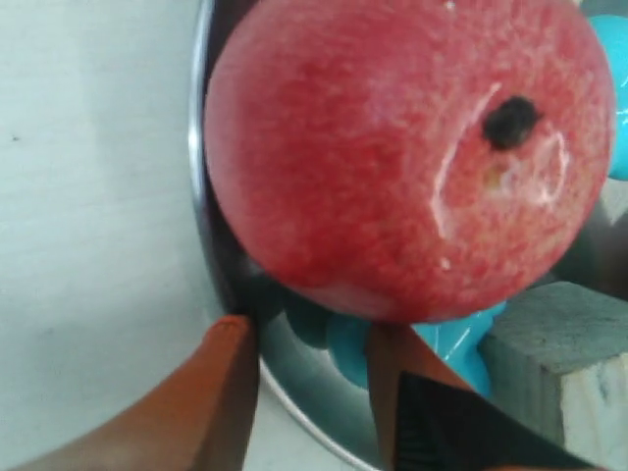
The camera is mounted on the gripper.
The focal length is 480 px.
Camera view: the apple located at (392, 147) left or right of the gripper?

Right.

